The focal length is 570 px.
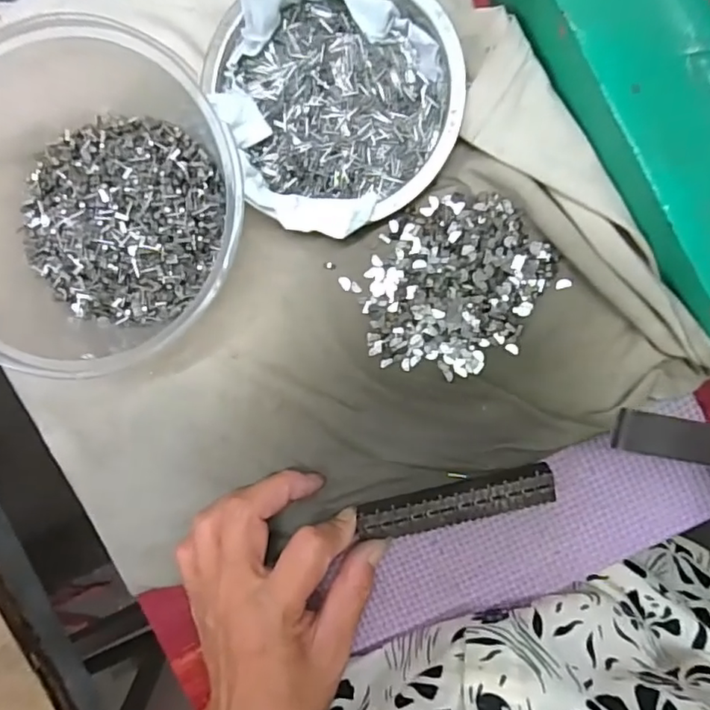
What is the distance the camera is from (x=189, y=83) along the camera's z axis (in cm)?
22.0

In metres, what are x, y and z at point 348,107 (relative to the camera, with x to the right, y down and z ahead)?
(-0.004, -0.122, 0.280)

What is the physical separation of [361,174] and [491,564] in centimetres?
21.1

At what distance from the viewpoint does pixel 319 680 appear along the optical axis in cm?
25.8

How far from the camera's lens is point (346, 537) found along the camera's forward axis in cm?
27.0

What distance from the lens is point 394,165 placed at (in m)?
0.282

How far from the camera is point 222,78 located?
27.0 centimetres

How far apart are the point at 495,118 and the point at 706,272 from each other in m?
0.112

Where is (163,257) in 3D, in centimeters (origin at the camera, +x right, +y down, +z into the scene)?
(-9.6, -4.9, 27.9)

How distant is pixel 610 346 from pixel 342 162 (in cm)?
15.9

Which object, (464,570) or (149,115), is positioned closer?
(149,115)

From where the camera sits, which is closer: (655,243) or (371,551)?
(655,243)

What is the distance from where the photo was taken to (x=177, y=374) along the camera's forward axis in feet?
0.975

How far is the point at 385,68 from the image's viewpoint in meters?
0.278

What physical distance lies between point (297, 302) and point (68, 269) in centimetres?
11.5

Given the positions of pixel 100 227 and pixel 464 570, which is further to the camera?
pixel 464 570

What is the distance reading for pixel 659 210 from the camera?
24.5 centimetres

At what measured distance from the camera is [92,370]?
226mm

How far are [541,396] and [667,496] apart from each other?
0.268 feet

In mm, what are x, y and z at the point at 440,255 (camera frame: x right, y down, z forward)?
(42, -49, 280)

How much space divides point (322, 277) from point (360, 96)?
0.091m
